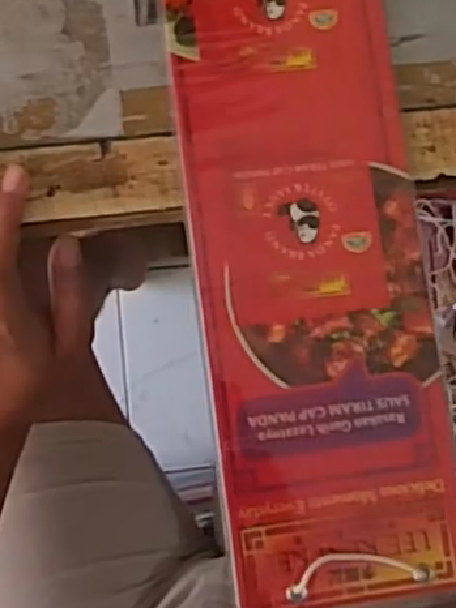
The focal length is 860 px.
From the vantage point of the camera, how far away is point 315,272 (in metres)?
0.387

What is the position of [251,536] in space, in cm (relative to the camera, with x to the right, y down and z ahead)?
(1.0, 10.1, 37.3)

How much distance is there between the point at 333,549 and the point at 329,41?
0.759ft

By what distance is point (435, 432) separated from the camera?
38.4 centimetres

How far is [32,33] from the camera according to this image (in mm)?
392

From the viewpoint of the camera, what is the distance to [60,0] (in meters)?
0.394

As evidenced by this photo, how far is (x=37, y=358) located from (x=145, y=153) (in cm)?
12.0

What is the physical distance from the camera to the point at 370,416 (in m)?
0.382

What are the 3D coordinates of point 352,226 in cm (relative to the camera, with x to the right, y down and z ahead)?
(5.7, -3.6, 39.0)

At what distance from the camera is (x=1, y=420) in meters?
0.456

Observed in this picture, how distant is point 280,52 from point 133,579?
383mm

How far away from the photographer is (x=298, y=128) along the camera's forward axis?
0.393 m

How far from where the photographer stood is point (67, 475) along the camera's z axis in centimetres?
62.8

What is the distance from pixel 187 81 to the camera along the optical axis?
0.390 m

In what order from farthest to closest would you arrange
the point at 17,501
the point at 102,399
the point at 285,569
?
the point at 102,399 → the point at 17,501 → the point at 285,569

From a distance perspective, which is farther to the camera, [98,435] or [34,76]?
[98,435]

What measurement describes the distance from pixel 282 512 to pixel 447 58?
226mm

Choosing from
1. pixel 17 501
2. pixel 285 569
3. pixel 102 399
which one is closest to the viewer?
pixel 285 569

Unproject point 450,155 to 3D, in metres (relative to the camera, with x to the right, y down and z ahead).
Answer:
(0.106, -0.071, 0.405)

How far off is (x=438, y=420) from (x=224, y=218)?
0.133 m

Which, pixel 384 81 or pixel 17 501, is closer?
pixel 384 81

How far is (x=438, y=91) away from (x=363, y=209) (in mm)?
70

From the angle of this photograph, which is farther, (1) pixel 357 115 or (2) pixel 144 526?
(2) pixel 144 526
